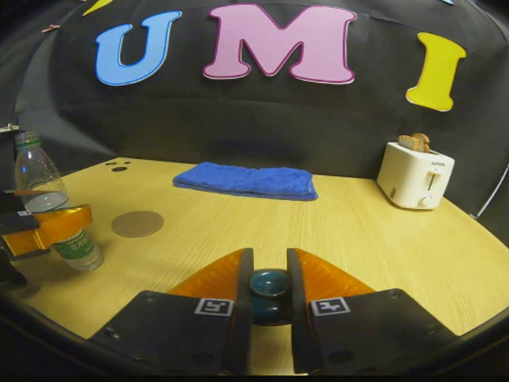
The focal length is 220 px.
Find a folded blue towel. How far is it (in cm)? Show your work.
Position in the image: (245, 181)
Endpoints: (177, 174), (314, 186)
Size in pixels = √((314 − 177)² + (186 − 174)²) = 138 px
Real size ≈ 36.4 cm
Distance = focal length × real size / size in pixels = 220 × 36.4 / 138 = 58.0 cm
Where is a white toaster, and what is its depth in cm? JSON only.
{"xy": [414, 176], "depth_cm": 41.5}
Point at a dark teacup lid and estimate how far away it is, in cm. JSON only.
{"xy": [269, 303], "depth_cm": 9.1}
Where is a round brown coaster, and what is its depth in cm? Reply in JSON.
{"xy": [137, 223], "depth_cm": 34.8}
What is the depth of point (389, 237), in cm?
34.2
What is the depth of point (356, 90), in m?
0.510
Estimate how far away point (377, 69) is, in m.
0.468
